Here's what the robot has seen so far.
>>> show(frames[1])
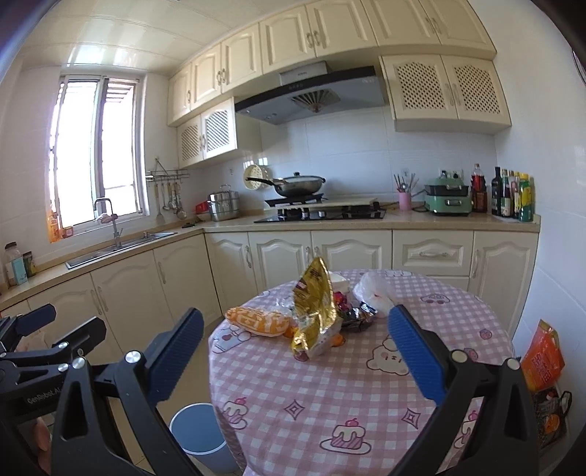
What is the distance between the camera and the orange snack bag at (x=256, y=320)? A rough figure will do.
Close to 0.39 m.
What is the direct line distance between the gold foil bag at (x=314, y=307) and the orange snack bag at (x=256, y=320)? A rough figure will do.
That's roughly 0.11 m.
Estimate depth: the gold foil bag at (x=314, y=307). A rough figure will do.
Looks like 0.35 m.
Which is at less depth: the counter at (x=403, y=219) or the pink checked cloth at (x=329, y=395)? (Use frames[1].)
The pink checked cloth is in front.
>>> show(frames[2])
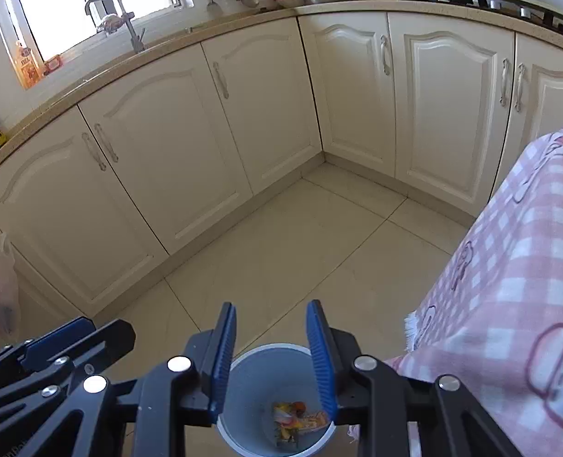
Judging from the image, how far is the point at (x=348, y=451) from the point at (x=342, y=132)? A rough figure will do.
That's roughly 1.17 m.
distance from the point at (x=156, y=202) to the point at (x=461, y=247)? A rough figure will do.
Somewhere around 0.90 m.
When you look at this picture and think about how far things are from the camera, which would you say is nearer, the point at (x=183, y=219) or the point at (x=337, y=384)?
Closer: the point at (x=337, y=384)
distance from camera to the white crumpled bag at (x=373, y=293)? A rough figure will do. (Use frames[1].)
Somewhere near 0.42 m.
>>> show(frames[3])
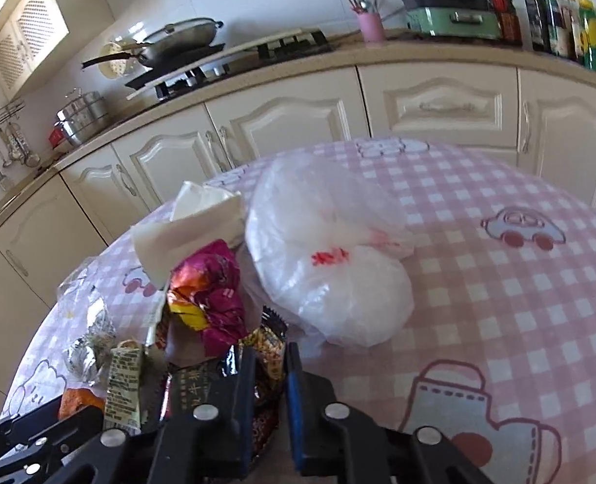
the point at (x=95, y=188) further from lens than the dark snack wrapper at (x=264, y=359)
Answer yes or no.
yes
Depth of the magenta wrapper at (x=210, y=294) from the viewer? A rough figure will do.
Depth: 0.16 m.
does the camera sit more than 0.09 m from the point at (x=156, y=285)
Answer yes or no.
yes
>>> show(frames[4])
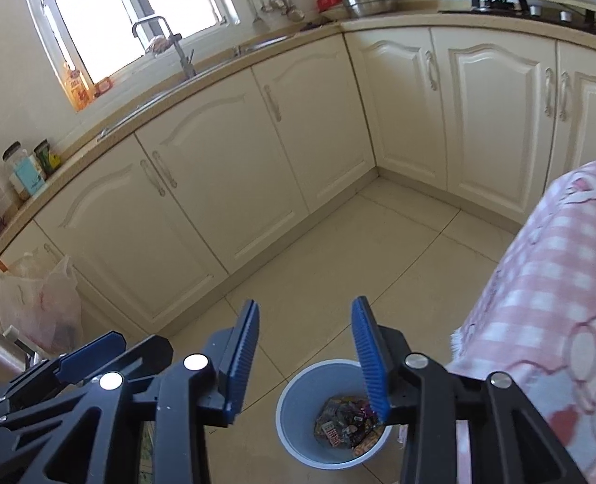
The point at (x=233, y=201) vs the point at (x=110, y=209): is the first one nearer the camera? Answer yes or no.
no
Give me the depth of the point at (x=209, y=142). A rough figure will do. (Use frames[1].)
The point at (x=209, y=142) sits about 1.63 m away.
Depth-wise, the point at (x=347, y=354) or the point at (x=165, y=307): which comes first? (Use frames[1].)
That's the point at (x=347, y=354).
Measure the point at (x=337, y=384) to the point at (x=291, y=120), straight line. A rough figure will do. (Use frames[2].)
Estimated: 1.18 m.
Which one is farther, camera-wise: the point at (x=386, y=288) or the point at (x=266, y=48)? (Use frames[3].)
It's the point at (x=266, y=48).
